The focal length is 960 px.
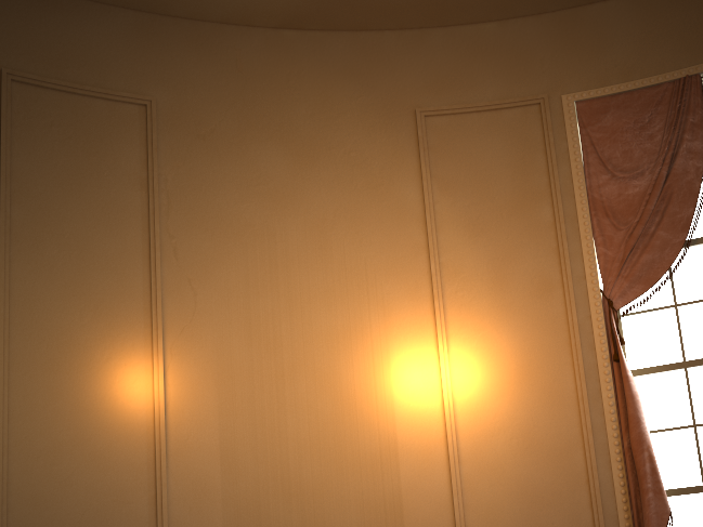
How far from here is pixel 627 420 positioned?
4.44m

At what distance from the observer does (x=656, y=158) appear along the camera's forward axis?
15.8 feet

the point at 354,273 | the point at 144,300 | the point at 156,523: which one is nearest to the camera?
the point at 156,523

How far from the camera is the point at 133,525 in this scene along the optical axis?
417 centimetres

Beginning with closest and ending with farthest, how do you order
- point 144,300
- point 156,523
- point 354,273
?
point 156,523 < point 144,300 < point 354,273

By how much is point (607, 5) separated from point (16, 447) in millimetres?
3652

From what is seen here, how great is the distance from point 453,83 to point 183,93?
1.40 metres

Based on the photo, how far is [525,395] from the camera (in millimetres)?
4624

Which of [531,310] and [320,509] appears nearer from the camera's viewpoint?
[320,509]

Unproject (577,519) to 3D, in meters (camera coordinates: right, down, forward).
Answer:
(1.07, 1.21, 4.39)

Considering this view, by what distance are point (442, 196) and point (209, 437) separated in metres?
1.71

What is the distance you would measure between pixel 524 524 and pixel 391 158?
1.99m

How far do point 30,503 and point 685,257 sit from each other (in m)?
3.31

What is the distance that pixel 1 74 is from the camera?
4578mm

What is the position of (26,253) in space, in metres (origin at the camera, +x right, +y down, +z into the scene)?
(-1.43, -0.04, 4.37)

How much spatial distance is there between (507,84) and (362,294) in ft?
4.56

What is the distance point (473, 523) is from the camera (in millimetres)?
4444

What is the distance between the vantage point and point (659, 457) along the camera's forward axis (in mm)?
4610

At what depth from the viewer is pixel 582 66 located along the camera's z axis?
16.7ft

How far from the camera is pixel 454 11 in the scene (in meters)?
5.20

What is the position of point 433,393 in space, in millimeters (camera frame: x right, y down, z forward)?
(403, 636, 4663)

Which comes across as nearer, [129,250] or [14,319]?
[14,319]
